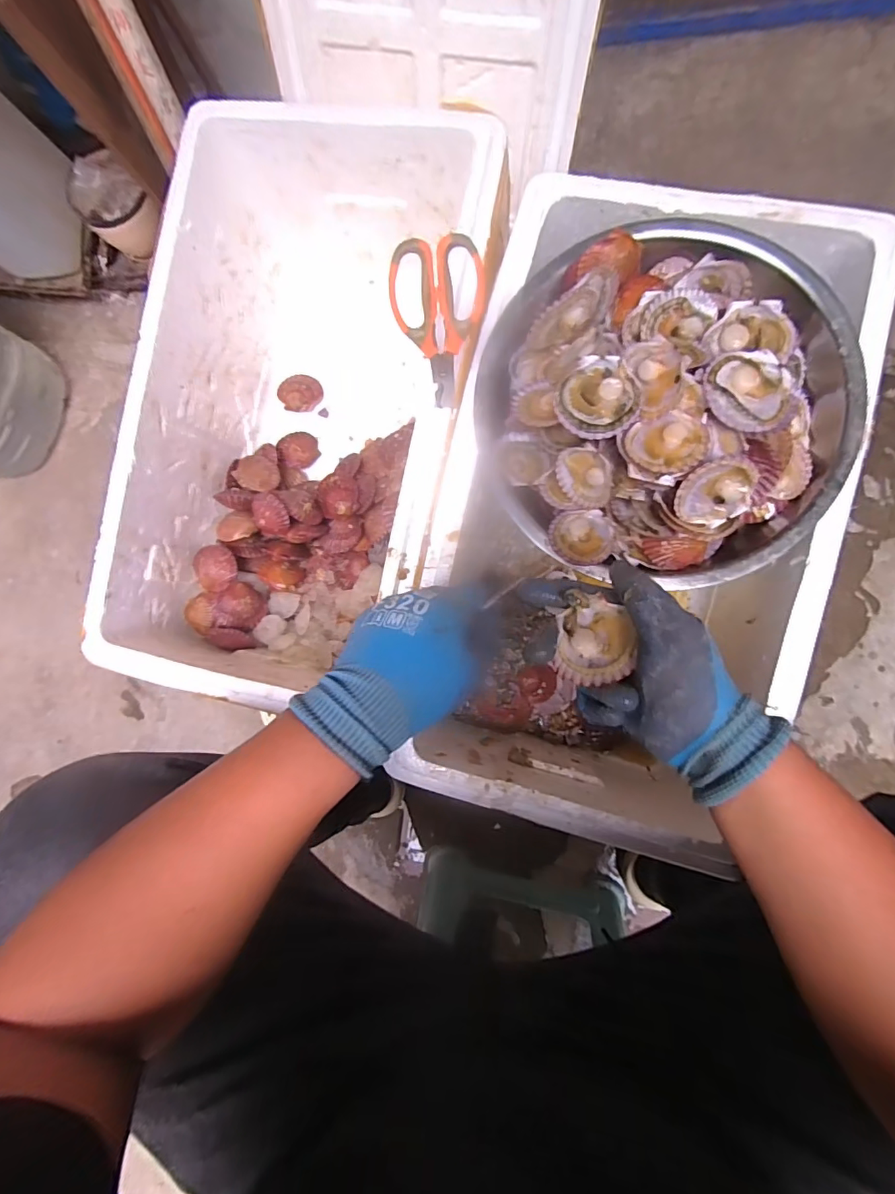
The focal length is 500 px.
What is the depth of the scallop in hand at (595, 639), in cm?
36.2
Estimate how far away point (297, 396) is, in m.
0.816
